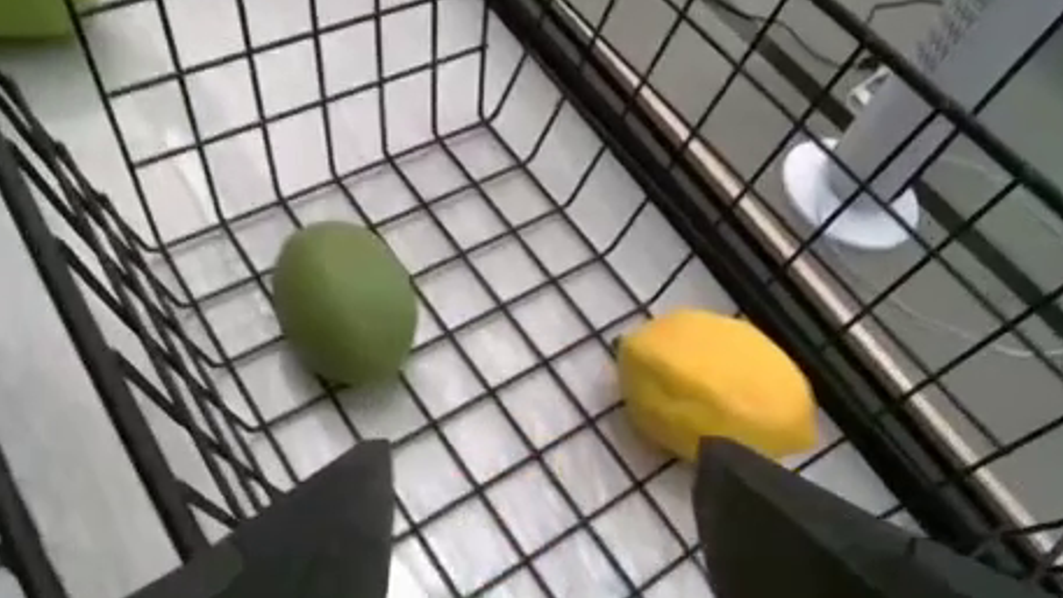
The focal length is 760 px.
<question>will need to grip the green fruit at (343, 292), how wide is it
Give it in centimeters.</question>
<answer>Just about 4.7 centimeters.</answer>
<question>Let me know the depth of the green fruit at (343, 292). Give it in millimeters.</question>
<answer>About 250 millimeters from the camera.</answer>
